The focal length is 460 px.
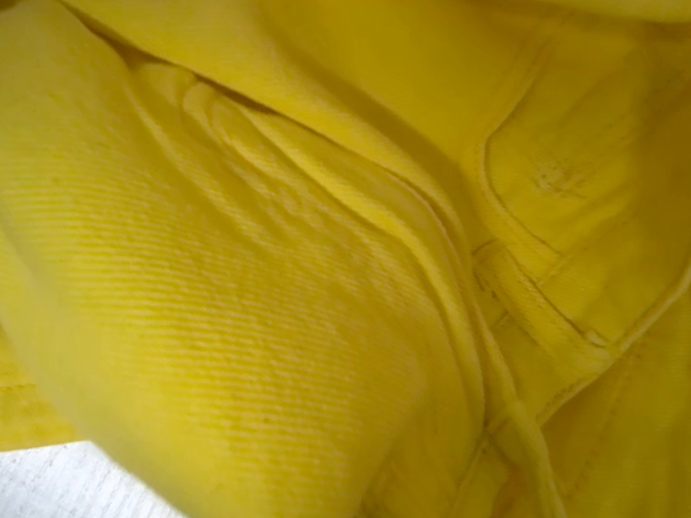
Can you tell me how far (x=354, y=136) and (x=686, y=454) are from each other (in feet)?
0.462

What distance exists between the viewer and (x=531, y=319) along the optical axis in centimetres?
14.8

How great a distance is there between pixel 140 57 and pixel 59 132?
33 millimetres

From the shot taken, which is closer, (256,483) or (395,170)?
(256,483)

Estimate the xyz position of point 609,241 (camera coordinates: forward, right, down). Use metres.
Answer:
(0.147, 0.081, -0.005)

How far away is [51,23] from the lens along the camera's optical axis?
9.8cm

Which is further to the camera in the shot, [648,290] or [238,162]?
[648,290]

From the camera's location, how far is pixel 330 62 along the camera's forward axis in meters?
0.126

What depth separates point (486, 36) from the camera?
0.139 metres

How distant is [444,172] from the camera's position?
141 mm

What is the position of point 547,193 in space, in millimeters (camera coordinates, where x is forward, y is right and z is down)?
(149, 63, -19)

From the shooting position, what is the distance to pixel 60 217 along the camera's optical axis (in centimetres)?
8.1

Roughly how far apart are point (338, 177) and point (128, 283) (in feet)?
0.199

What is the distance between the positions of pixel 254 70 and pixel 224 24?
0.012 m

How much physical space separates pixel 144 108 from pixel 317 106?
43mm

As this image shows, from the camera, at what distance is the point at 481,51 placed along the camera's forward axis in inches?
5.50

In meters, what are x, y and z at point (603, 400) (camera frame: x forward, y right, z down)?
(0.150, 0.081, 0.042)

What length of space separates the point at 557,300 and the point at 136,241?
4.86 inches

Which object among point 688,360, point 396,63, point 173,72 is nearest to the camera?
point 173,72

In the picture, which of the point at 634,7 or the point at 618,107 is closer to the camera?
the point at 634,7

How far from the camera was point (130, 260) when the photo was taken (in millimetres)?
79

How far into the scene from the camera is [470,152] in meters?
0.146

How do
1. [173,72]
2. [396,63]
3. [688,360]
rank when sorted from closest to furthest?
[173,72]
[396,63]
[688,360]
